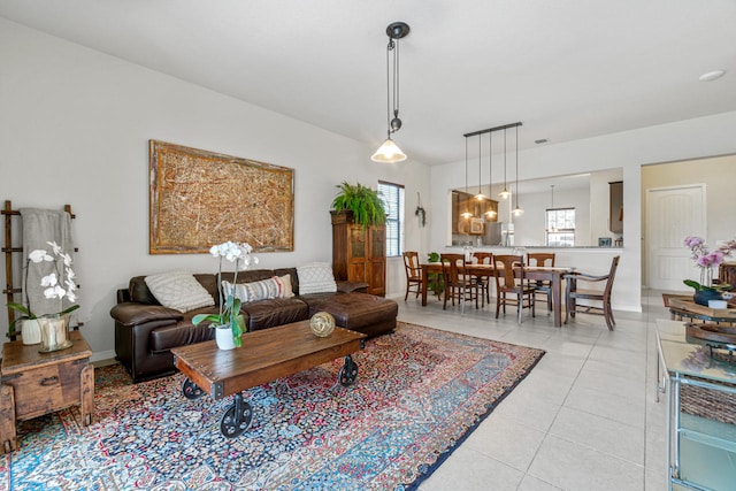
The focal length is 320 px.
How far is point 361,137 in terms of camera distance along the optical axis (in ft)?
18.4

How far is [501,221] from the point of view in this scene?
1043 centimetres

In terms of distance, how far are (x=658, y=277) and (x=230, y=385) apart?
8982 millimetres

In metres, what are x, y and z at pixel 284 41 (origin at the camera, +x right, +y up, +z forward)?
(-0.76, 1.85, 2.92)

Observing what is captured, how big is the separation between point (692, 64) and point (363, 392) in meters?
4.58

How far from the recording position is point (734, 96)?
4.00 metres

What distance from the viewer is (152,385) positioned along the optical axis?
2547 millimetres

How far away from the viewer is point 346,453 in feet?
5.74

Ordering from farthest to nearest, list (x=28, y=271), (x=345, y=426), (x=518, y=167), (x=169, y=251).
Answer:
(x=518, y=167)
(x=169, y=251)
(x=28, y=271)
(x=345, y=426)

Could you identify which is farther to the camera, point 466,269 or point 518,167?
point 518,167

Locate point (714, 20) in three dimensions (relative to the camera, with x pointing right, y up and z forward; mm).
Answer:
(2836, 1844, 2619)

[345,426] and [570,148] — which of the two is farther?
[570,148]

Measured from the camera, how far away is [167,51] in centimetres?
310

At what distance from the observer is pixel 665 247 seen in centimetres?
702

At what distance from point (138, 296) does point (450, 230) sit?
611 centimetres

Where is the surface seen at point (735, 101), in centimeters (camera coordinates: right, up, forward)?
(477, 187, 416)

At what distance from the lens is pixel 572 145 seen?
5.75 m

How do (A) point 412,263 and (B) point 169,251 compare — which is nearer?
(B) point 169,251

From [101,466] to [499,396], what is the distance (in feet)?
8.07

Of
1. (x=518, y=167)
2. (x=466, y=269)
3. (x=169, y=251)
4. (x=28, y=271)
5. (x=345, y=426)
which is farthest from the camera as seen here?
(x=518, y=167)

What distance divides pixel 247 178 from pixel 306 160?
3.58 feet

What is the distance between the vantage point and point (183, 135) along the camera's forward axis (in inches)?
144

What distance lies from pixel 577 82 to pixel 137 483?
506 centimetres
